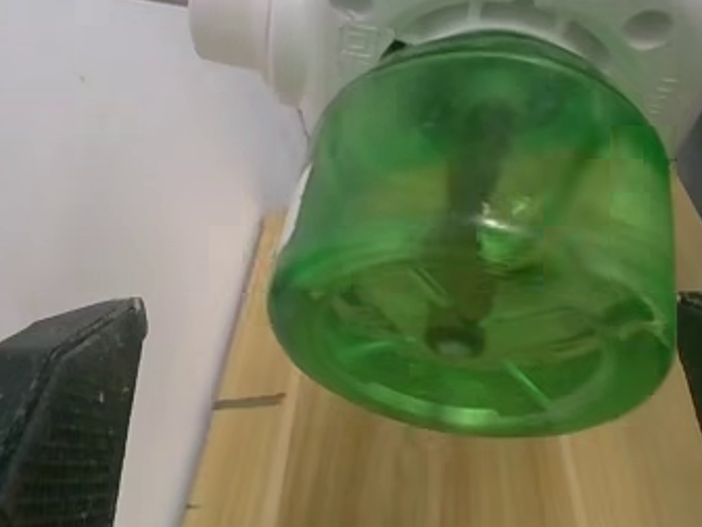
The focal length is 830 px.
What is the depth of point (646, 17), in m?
0.099
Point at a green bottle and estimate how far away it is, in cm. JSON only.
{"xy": [475, 270], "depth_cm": 8.6}
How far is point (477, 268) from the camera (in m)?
0.086
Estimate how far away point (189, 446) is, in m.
0.450
